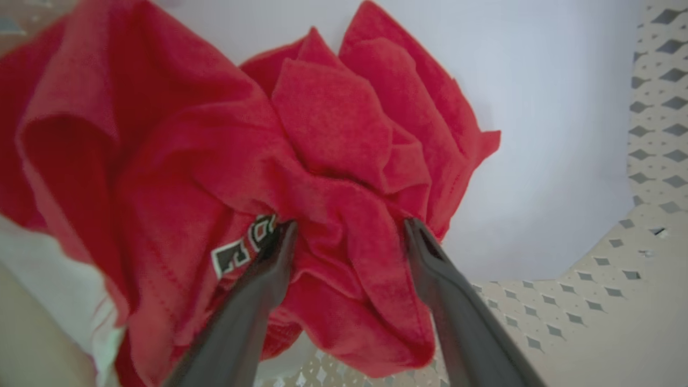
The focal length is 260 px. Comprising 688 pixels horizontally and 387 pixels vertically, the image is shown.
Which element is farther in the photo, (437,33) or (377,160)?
(437,33)

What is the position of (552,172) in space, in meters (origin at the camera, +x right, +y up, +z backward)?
(0.125, 0.020, -0.153)

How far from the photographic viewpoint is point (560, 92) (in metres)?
0.134

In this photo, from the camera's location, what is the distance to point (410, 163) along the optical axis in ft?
0.337

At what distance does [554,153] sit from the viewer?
149 mm

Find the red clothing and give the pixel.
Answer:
(334, 117)

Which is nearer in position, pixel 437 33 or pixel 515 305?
pixel 437 33

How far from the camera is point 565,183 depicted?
0.503ft

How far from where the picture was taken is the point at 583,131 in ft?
0.464

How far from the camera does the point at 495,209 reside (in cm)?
16.0

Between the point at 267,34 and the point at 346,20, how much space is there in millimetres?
35

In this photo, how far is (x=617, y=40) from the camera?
114 mm

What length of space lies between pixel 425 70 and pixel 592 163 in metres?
0.118

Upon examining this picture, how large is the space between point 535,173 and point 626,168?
42 millimetres

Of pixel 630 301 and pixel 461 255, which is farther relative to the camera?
pixel 461 255

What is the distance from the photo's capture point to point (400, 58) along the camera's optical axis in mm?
105

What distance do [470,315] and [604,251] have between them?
0.422ft

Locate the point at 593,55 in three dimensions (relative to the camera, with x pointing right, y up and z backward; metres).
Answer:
(0.124, 0.075, -0.123)
